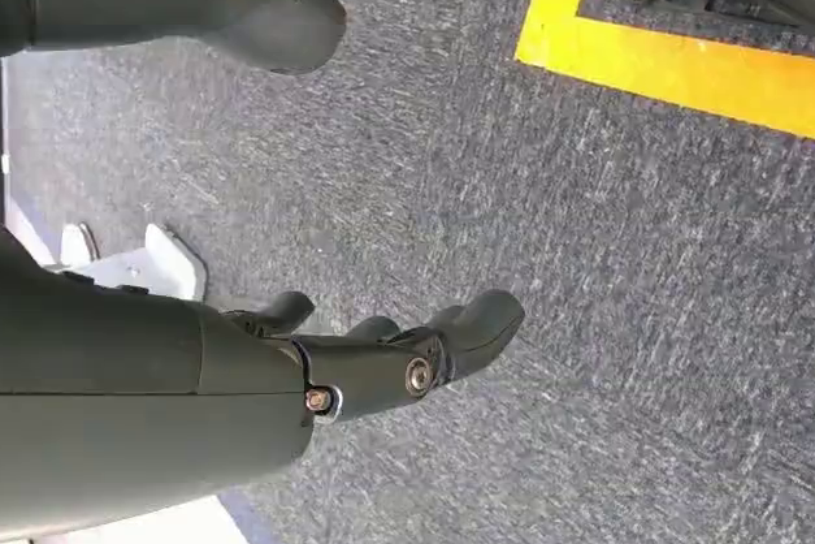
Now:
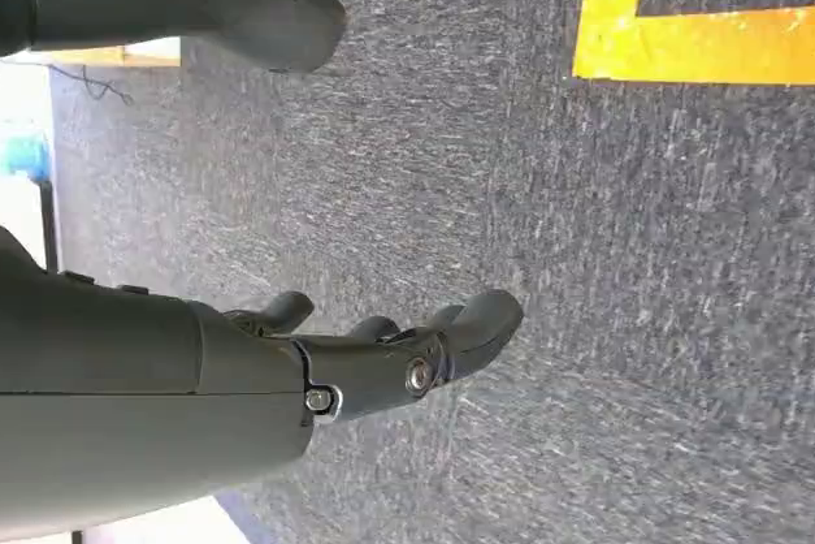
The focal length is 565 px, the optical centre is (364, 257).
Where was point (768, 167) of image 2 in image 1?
[653, 174]
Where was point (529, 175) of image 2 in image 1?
[463, 142]
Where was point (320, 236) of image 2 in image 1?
[270, 164]
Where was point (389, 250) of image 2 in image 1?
[331, 189]
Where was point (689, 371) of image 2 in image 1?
[563, 335]
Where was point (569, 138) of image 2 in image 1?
[502, 115]
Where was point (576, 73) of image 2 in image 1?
[517, 56]
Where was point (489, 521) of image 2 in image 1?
[385, 438]
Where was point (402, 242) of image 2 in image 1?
[343, 184]
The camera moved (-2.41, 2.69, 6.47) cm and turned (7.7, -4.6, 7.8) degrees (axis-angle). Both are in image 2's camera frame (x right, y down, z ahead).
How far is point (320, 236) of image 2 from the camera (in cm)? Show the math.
Match in image 1: (270, 164)
Lens distortion: small
Corrected for the turn = (270, 164) rotated by (-7.7, 4.6, -7.8) degrees = (310, 251)
Shift in y = 251 − 236 = 15 px
Pixels from centre = 251 − 257 = -6 px
Depth = (focal length × move down − pixels from centre × move ahead) / shift = (565 × 2.69 − (-6) × 6.47) / 15 = (1519.85 − (-38.82)) / 15 = 1558.67 / 15 = 103.9 cm
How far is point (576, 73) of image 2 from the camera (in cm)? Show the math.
Match in image 1: (517, 56)
Lens distortion: small
Corrected for the turn = (517, 56) rotated by (-7.7, 4.6, -7.8) degrees = (536, 113)
Shift in x = 536 − 576 = -40 px
Pixels from centre = 536 − 364 = 172 px
Depth = (focal length × move right − pixels from centre × move ahead) / shift = (565 × (-2.41) − 172 × 6.47) / (-40) = (-1361.65 − 1112.84) / (-40) = -2474.49 / (-40) = 61.9 cm
